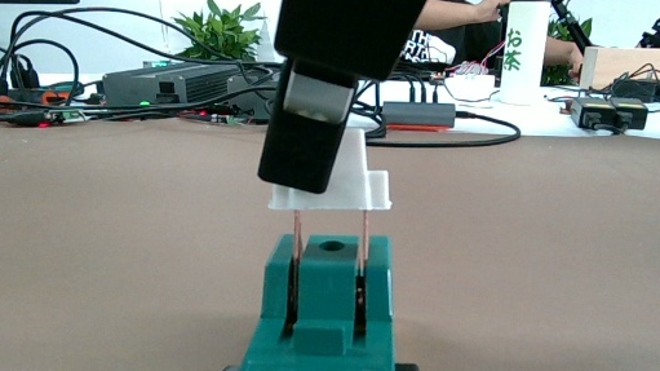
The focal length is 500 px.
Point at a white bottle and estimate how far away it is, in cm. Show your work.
Location: (530, 7)
Opposite edges: (505, 38), (545, 42)
Apparent span = sqrt((545 - 505)^2 + (42 - 38)^2) = 40 px
True span ≈ 7.0 cm
Distance from the camera = focal length * true span / apparent span = 500 * 7.0 / 40 = 87.5 cm
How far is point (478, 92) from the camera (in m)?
0.98
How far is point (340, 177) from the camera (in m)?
0.16
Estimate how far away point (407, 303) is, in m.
0.24
